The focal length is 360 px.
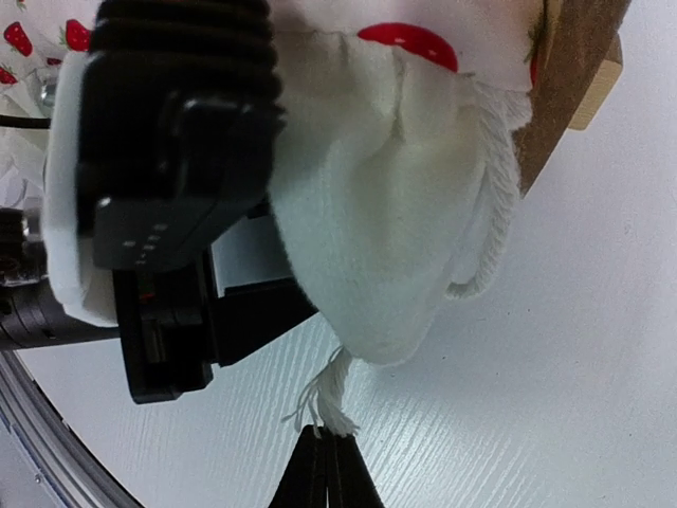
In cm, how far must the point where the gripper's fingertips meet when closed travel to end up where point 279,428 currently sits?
9.2

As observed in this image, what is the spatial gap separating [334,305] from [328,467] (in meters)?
0.04

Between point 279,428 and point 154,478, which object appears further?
point 154,478

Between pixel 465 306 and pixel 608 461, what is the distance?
10.5cm

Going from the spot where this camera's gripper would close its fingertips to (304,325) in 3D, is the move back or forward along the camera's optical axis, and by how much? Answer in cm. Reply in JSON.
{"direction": "forward", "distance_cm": 7.9}

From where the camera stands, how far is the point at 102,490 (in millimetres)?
226

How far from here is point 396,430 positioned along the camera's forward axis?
0.497 feet

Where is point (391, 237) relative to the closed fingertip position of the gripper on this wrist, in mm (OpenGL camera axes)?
(11, 55, 30)

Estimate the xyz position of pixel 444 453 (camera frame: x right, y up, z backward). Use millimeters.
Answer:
(51, -90, -142)

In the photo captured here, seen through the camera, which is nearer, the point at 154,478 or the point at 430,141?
the point at 430,141

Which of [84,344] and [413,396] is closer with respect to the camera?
[413,396]

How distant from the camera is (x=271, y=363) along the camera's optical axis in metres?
0.18

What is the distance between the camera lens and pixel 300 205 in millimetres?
61

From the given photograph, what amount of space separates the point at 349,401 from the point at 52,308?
133 millimetres

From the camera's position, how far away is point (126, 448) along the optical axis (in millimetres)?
219

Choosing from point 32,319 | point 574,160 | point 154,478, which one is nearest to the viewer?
point 32,319

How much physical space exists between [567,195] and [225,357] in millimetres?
147

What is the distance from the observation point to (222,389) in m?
0.19

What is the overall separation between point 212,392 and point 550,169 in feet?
0.68

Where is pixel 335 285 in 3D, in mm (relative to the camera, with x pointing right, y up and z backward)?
(1, -6, -68)

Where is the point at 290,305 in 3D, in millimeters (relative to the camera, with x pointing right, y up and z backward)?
(-13, -17, -119)

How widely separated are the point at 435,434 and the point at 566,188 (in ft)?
0.40

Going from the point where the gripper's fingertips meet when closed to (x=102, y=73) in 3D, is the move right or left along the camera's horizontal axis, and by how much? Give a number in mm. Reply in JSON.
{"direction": "left", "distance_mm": 25}

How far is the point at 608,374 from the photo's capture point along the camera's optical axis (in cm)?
11.9

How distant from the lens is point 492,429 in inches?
5.36

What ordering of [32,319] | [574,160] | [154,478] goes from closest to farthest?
[32,319]
[574,160]
[154,478]

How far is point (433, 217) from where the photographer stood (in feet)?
0.21
